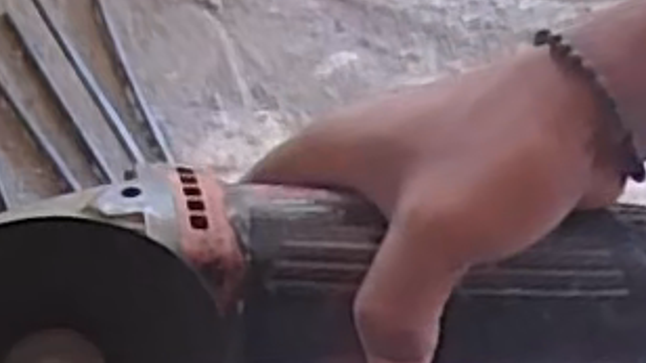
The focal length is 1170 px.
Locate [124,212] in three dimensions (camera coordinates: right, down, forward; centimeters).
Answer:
(-6.0, 1.0, 35.2)

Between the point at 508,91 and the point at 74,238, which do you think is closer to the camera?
the point at 74,238

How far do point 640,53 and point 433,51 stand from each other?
14.49 inches

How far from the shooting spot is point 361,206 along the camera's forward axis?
1.221 feet

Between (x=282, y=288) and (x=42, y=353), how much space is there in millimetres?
76

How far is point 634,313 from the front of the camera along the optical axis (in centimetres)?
39.3

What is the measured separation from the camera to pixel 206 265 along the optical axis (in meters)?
0.341

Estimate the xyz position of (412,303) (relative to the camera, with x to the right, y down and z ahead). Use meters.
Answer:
(0.026, 0.036, 0.351)

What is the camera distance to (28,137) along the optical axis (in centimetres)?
67.4

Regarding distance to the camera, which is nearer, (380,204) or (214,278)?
(214,278)

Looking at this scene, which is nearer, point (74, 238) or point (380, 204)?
point (74, 238)

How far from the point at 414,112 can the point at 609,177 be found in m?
0.068

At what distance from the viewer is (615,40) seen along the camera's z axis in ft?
1.205

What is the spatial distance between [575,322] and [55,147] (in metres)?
0.370

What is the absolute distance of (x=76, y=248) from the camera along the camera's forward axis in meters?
0.314

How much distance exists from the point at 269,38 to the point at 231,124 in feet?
0.264

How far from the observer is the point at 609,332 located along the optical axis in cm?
39.3

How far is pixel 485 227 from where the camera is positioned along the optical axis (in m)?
0.355

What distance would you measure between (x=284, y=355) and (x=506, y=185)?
0.085 metres

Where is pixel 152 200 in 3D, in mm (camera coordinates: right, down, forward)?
(-53, 6, 358)

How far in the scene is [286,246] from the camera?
358 millimetres
